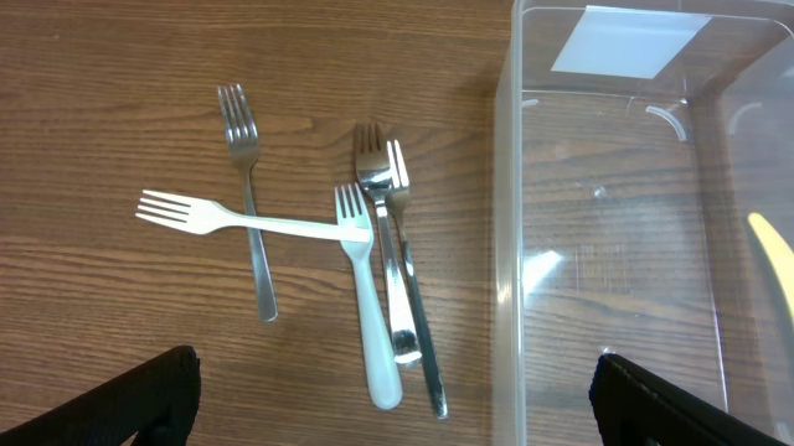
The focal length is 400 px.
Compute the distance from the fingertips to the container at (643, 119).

about 13.1 inches

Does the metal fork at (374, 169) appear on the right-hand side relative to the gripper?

no

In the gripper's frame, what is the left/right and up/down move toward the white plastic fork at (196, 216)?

6.0 inches to the left, 2.2 inches down

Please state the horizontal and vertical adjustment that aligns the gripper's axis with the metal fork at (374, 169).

0.7 inches to the left, 1.0 inches down

